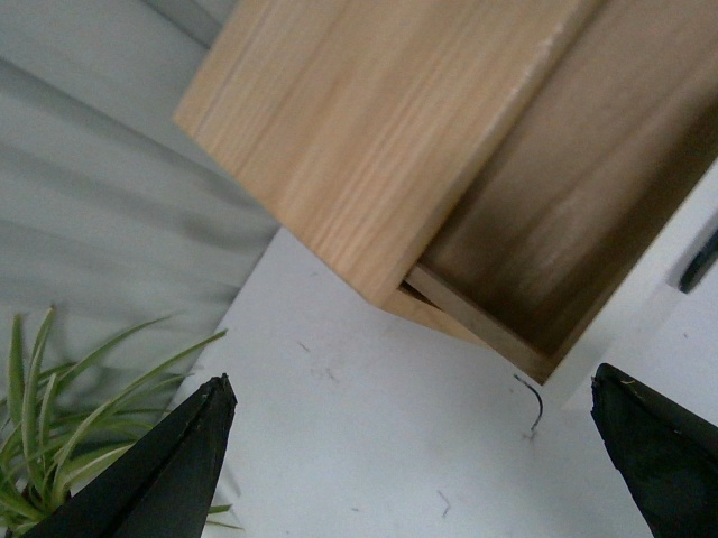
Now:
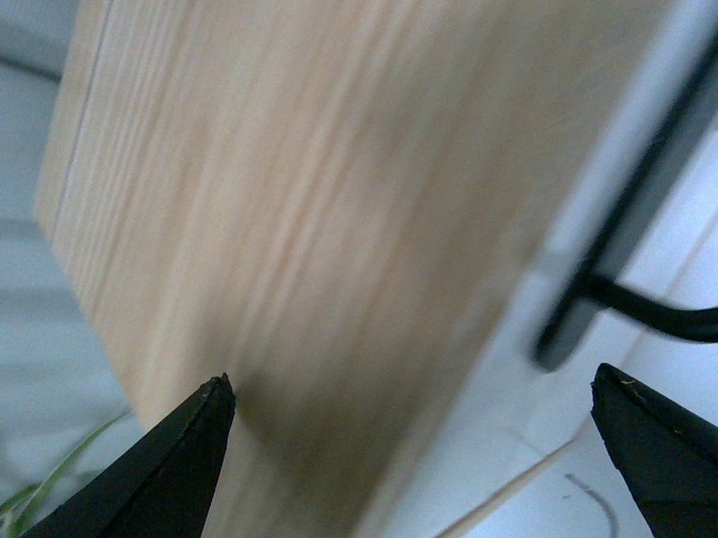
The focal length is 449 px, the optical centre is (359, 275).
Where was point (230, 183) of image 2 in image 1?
[375, 82]
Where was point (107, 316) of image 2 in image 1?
[253, 168]
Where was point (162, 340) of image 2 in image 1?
[307, 167]
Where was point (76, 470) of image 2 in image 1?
[106, 360]
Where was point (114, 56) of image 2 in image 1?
[282, 22]
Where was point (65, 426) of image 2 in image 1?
[111, 316]
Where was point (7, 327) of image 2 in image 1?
[106, 213]
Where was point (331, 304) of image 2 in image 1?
[433, 126]
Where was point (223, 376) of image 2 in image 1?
on the gripper
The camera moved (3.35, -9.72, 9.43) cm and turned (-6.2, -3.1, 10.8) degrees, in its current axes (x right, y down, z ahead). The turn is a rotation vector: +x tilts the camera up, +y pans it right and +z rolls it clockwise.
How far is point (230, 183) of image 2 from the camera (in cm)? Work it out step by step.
Match in image 1: (375, 82)
Lens distortion: small
Corrected for the turn = (375, 82) rotated by (6.2, 3.1, -10.8) degrees = (358, 19)
Disparity in y = 19 − 183 = -164 px
Pixels from centre = 19 − 275 = -256 px
Depth = (focal length × move down − pixels from centre × move ahead) ÷ disparity = (449 × (-9.72) − (-256) × 9.43) ÷ (-164) = (-4364.28 − (-2414.08)) ÷ (-164) = -1950.2 ÷ (-164) = 11.9 cm
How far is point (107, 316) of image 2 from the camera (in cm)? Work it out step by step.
Match in image 1: (253, 168)
Lens distortion: small
Corrected for the turn = (253, 168) rotated by (6.2, 3.1, -10.8) degrees = (252, 137)
Disparity in y = 137 − 316 = -179 px
Pixels from centre = 137 − 275 = -138 px
Depth = (focal length × move down − pixels from centre × move ahead) ÷ disparity = (449 × (-9.72) − (-138) × 9.43) ÷ (-179) = (-4364.28 − (-1301.34)) ÷ (-179) = -3062.94 ÷ (-179) = 17.1 cm
